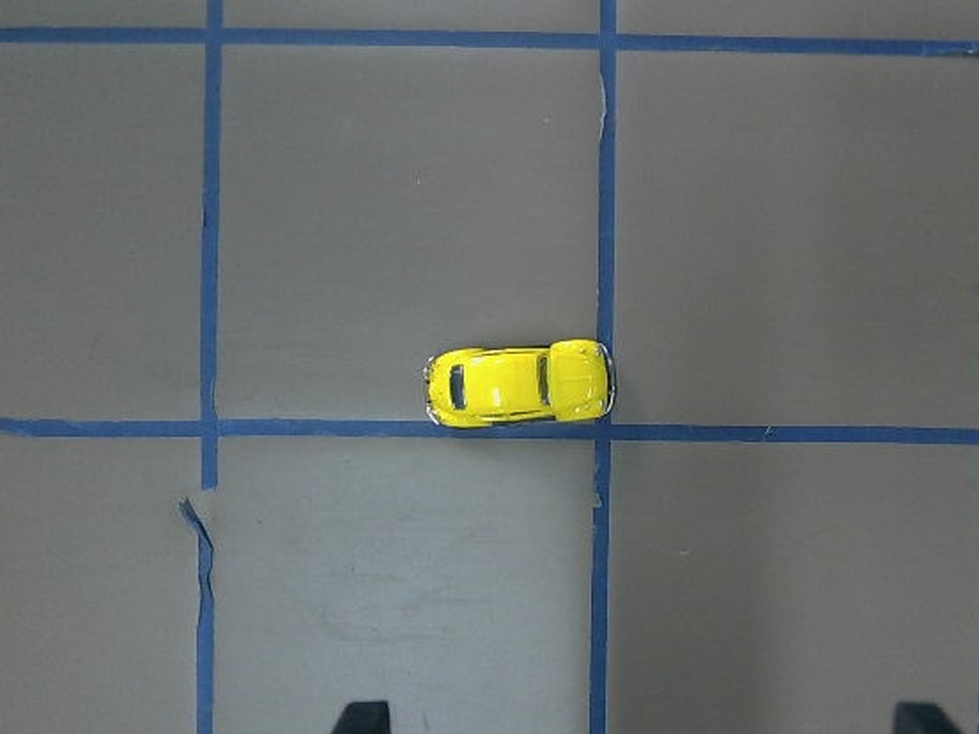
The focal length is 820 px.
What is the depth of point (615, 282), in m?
0.503
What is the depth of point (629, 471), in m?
0.505
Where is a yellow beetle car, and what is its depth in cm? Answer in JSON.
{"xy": [478, 388], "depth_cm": 46.5}
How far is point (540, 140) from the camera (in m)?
0.500
